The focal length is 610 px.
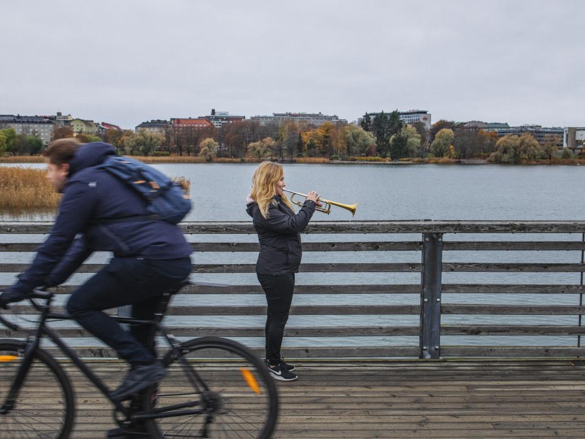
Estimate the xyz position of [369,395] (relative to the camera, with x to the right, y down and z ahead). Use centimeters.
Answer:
(57, 131, 455)

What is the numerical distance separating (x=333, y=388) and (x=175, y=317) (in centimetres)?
711

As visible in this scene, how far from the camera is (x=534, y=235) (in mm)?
21887

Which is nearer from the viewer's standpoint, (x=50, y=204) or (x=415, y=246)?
(x=415, y=246)

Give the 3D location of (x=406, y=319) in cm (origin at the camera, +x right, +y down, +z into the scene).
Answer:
(221, 193, 1181)

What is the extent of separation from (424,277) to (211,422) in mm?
2620

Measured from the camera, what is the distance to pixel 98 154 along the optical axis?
307cm

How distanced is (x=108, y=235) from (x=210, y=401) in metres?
1.02

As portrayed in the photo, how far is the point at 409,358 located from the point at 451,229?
3.95 ft

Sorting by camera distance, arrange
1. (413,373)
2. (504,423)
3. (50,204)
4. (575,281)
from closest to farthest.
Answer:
(504,423)
(413,373)
(575,281)
(50,204)

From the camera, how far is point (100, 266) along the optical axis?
6.06m

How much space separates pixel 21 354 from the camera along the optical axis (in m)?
3.26

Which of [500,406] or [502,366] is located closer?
[500,406]

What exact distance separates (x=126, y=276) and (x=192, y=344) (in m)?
0.52

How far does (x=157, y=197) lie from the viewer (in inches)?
119

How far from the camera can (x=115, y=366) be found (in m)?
5.14

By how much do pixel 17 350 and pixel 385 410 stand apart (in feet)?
7.96

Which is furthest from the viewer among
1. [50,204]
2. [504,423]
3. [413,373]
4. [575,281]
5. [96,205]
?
[50,204]

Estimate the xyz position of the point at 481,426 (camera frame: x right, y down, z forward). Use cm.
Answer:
(123, 135, 398)

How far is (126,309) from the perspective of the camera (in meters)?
5.22

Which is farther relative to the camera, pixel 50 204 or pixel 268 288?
pixel 50 204

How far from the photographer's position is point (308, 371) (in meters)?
5.09

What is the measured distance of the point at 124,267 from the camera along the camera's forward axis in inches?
118
